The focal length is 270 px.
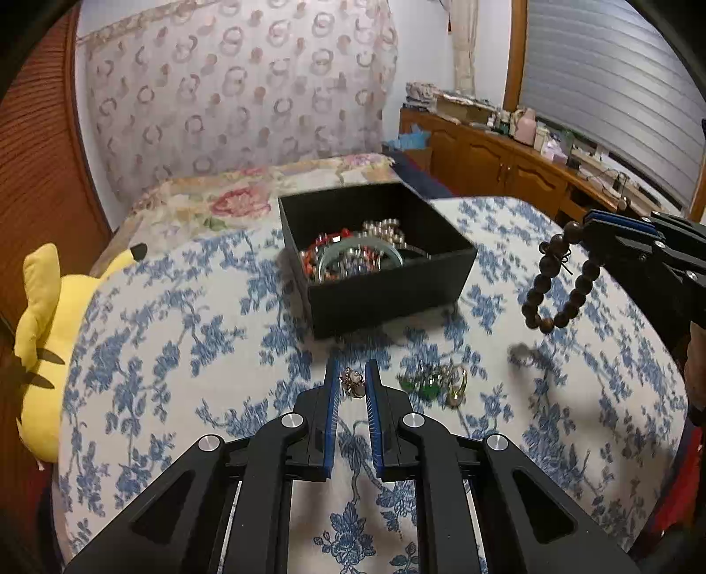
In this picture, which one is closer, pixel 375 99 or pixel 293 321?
pixel 293 321

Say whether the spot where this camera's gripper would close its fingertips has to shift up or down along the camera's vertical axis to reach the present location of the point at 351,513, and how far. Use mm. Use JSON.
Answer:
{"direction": "down", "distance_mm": 81}

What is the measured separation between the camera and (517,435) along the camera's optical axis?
0.142m

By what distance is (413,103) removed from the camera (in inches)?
68.41

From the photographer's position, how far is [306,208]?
24.5 centimetres

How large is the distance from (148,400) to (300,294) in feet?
0.493

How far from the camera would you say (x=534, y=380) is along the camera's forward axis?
0.170 meters

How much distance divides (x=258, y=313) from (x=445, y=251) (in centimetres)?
16.3

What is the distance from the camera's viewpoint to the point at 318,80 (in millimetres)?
1465

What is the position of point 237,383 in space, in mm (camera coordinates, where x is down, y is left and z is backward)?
(56, 78, -167)

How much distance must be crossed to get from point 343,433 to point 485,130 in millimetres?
1844

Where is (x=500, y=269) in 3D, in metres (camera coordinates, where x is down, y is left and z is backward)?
(-0.034, -0.159, -0.260)

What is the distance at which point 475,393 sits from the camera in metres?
0.166

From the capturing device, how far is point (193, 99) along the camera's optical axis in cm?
120.6

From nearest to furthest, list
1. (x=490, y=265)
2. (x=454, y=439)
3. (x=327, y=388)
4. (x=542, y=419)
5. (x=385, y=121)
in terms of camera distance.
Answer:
1. (x=454, y=439)
2. (x=327, y=388)
3. (x=542, y=419)
4. (x=490, y=265)
5. (x=385, y=121)

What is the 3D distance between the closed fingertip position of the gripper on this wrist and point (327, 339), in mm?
67

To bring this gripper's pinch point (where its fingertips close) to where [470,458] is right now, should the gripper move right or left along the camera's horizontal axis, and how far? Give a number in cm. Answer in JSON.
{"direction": "right", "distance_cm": 3.5}

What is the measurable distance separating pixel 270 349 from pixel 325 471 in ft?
0.432

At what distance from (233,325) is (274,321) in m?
0.034

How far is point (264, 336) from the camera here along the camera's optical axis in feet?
0.637

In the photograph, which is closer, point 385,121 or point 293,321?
point 293,321

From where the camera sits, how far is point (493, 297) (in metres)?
0.230

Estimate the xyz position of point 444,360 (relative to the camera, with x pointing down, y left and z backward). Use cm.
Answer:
(4.3, -6.6, -18.4)

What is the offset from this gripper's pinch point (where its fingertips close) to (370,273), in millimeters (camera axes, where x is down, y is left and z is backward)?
(-51, -11, -30)

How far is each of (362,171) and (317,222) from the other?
106.1 centimetres

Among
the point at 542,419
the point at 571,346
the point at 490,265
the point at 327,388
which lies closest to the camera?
the point at 327,388

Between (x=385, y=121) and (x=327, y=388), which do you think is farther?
(x=385, y=121)
